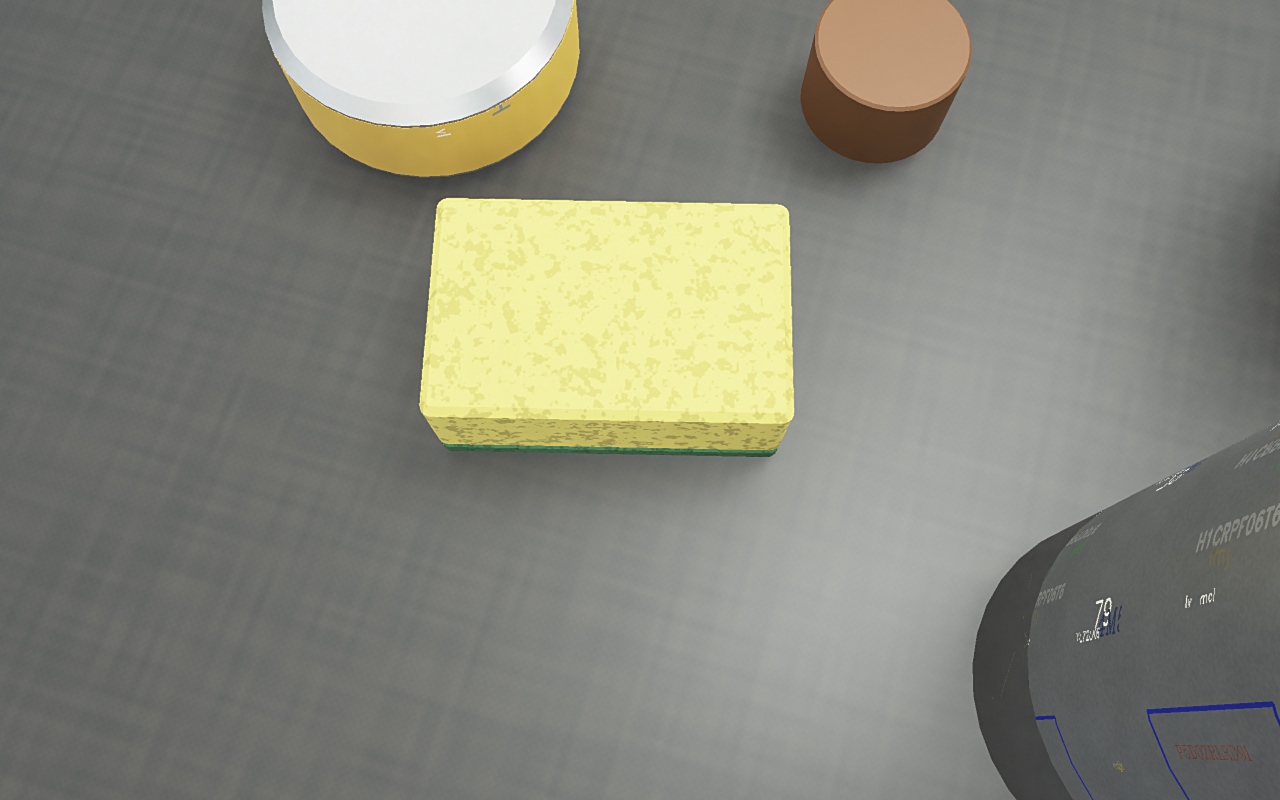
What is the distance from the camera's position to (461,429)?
0.864ft

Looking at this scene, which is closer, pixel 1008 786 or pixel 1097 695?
pixel 1097 695

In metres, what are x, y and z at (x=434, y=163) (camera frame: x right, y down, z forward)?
(-0.057, -0.066, 0.297)

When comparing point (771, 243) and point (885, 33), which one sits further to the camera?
point (885, 33)

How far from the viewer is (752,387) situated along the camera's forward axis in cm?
25.4

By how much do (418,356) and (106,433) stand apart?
0.085 metres

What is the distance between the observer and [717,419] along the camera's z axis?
253mm

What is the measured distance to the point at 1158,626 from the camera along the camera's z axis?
0.172m

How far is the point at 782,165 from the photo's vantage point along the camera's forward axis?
1.019ft

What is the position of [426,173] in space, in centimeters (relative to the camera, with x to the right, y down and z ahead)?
(-6.0, -6.4, 30.2)

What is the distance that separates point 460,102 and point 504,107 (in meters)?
0.012

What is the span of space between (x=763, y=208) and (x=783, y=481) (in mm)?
71

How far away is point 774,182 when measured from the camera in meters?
0.309

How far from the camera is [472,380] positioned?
10.00 inches

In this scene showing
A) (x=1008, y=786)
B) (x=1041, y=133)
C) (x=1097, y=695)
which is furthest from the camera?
(x=1041, y=133)

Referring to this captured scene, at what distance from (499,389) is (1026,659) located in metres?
0.132

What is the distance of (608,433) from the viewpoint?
10.40 inches
